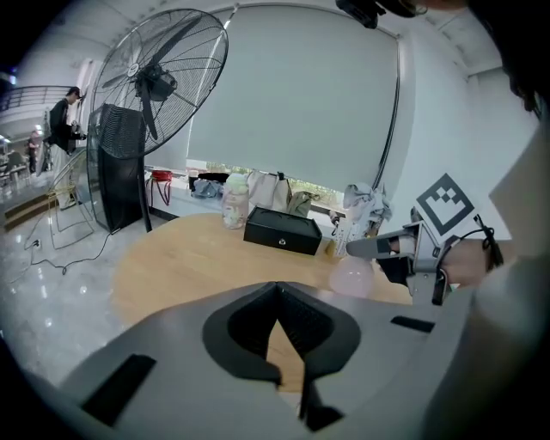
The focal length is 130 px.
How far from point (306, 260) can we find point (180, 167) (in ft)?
4.632

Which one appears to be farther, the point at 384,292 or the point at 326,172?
the point at 326,172

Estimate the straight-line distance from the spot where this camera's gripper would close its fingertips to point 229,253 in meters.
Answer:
0.272

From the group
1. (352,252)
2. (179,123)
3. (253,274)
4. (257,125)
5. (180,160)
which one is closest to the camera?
(352,252)

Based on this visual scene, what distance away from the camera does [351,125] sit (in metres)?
0.821

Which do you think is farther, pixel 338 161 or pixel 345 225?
pixel 338 161

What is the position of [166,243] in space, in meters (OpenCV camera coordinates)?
(-0.307, 0.071, 0.302)

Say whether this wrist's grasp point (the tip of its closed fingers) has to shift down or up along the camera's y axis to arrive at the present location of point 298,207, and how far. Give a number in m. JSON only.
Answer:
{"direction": "up", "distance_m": 0.126}

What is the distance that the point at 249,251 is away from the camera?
372 mm

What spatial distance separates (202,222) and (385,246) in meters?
0.521

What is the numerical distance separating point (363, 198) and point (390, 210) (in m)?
0.210

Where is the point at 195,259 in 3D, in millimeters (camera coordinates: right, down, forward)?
(-199, 102, 289)

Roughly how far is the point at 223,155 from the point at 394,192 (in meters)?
1.391

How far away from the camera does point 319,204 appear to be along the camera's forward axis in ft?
3.879

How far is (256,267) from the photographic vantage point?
31.9cm

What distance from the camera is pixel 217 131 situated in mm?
924

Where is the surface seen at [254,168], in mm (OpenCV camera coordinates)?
(-167, -424, 1033)

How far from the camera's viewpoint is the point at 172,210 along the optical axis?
1.073 metres

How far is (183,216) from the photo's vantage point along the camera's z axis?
1.466 feet

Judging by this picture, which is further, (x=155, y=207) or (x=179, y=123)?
(x=155, y=207)

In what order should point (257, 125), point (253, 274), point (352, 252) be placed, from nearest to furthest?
1. point (352, 252)
2. point (253, 274)
3. point (257, 125)

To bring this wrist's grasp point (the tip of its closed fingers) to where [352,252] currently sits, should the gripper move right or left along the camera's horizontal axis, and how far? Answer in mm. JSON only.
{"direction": "right", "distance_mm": 118}

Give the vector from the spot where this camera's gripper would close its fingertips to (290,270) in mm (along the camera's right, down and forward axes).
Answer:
(35, 87, 227)

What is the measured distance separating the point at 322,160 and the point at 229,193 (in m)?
0.865

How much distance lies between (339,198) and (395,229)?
0.585 meters

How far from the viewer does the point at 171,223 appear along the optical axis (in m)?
0.391

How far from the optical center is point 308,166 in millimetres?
993
